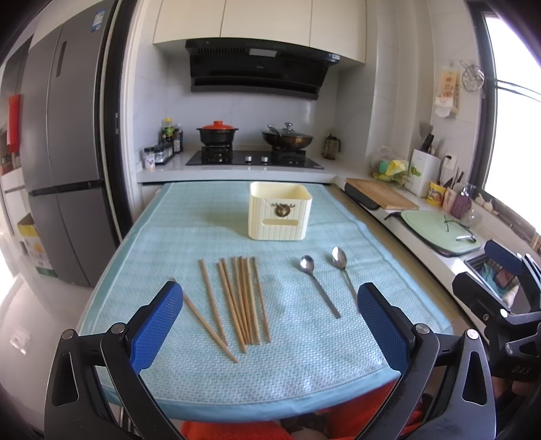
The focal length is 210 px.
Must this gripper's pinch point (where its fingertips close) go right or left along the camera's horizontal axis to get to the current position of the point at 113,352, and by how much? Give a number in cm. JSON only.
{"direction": "left", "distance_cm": 5.5}

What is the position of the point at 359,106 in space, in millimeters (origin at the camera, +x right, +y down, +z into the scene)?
(577, -750, 1094)

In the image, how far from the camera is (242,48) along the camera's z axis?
846 mm

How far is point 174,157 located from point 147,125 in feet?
0.92

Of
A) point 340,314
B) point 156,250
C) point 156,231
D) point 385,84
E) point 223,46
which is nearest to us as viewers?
point 340,314

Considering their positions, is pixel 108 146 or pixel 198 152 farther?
pixel 198 152

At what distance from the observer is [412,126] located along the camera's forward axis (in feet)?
2.88

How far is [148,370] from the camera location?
22.1 cm

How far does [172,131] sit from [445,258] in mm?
1535

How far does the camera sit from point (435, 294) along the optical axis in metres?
0.40

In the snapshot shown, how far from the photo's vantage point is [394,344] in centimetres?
6.4

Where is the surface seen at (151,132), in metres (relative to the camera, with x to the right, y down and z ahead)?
(-0.691, -0.542, 1.008)

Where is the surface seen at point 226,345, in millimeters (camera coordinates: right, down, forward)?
(-68, 196, 292)

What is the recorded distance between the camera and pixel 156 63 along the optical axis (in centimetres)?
82.3

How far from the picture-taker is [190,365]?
0.25 meters

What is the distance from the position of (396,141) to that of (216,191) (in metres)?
1.07

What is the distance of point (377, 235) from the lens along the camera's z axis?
0.65 meters

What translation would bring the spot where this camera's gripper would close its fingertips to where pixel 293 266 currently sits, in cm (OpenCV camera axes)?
(6.0, 6.6, 35.6)

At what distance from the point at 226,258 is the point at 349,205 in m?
0.60

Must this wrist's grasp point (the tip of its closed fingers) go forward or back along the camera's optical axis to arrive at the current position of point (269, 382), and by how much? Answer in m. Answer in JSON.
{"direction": "forward", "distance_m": 0.109}

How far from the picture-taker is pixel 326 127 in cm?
146.6

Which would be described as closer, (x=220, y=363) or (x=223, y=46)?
(x=220, y=363)

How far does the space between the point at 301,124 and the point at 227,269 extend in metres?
1.34

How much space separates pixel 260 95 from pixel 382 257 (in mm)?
1312

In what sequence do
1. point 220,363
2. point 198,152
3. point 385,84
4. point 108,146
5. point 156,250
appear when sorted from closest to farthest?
1. point 220,363
2. point 156,250
3. point 108,146
4. point 385,84
5. point 198,152

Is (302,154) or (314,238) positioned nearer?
(314,238)

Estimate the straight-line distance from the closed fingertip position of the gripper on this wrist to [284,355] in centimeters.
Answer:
23.1
